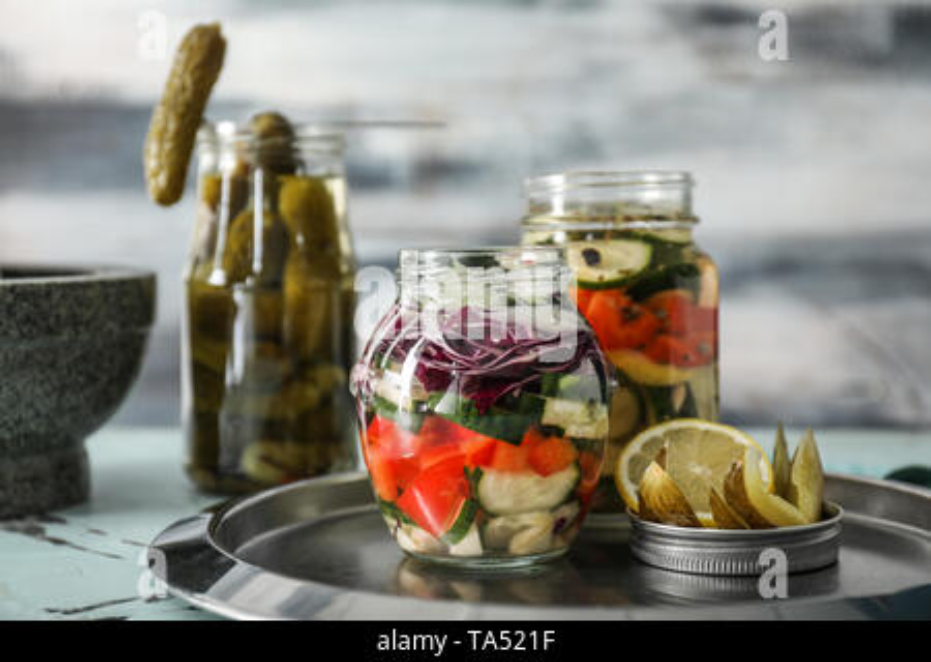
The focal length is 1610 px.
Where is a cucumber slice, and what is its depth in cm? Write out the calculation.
Position in the image: (493, 418)
Opposite edges: (429, 406), (538, 418)
Size in pixels = √((538 − 429)² + (418 − 406)²) = 110 px
Real size ≈ 3.6 cm
Depth = focal length × real size ÷ size in pixels = 1610 × 3.6 ÷ 110 = 52.7 cm
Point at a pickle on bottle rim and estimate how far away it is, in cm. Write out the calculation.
Position in the image: (181, 112)
Opposite edges: (156, 201), (209, 23)
Size in pixels = √((209 − 156)² + (201 − 23)²) = 186 px
Real size ≈ 7.8 cm
Depth = focal length × real size ÷ size in pixels = 1610 × 7.8 ÷ 186 = 67.5 cm
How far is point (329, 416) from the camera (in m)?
0.704
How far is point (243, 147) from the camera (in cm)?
70.0
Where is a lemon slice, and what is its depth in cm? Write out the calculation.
Position in the image: (687, 460)
Opposite edges: (615, 466), (764, 454)
Size in pixels = √((764 − 615)² + (466 − 454)²) = 149 px
Real size ≈ 5.5 cm
Depth = focal length × real size ÷ size in pixels = 1610 × 5.5 ÷ 149 = 59.4 cm
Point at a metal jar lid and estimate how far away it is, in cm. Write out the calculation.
Position in the image: (737, 547)
Opposite edges: (632, 549), (838, 543)
Size in pixels = √((838 − 632)² + (549 − 543)²) = 206 px
Real size ≈ 7.0 cm
Depth = focal length × real size ÷ size in pixels = 1610 × 7.0 ÷ 206 = 54.7 cm
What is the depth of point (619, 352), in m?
0.607
